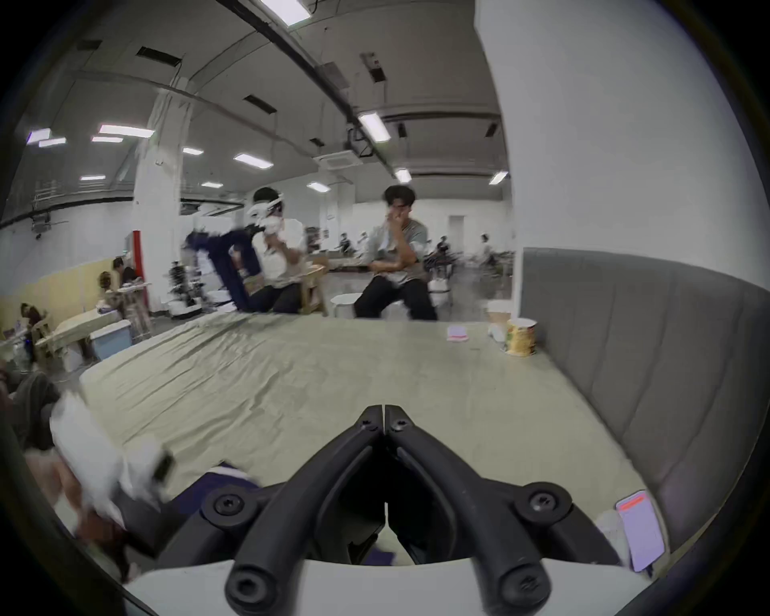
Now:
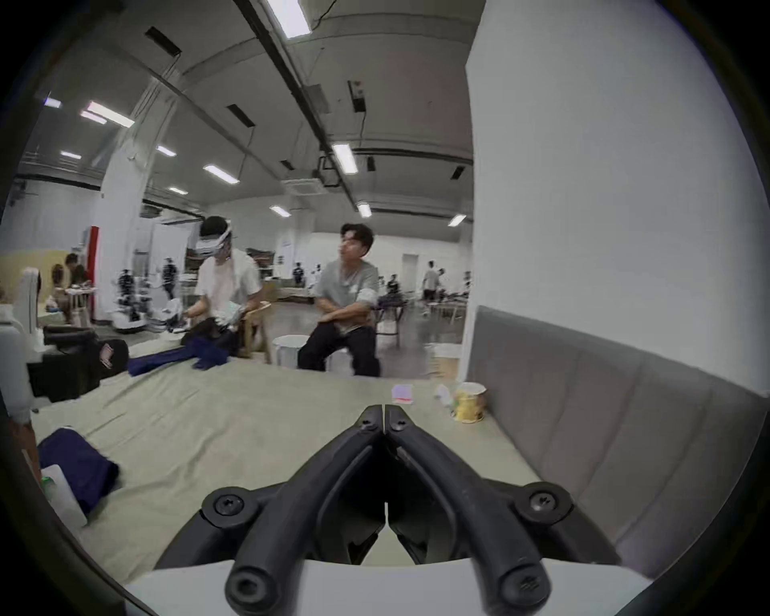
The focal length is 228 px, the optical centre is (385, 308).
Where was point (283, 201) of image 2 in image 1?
[320, 177]
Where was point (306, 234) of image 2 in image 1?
[347, 206]
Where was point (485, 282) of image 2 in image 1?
[527, 225]
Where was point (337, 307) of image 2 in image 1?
[388, 263]
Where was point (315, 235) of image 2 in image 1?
[357, 206]
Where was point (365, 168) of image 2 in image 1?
[397, 135]
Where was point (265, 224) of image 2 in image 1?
[306, 202]
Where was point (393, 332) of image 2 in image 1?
[445, 289]
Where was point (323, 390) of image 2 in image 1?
[381, 332]
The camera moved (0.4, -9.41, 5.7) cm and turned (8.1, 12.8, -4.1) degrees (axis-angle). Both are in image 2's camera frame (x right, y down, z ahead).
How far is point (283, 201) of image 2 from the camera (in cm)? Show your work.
Match in image 1: (320, 177)
Lens distortion: too large to triangulate
Depth ≈ 837.9 cm
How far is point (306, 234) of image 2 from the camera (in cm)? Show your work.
Match in image 1: (347, 206)
Lens distortion: too large to triangulate
Depth ≈ 854.1 cm
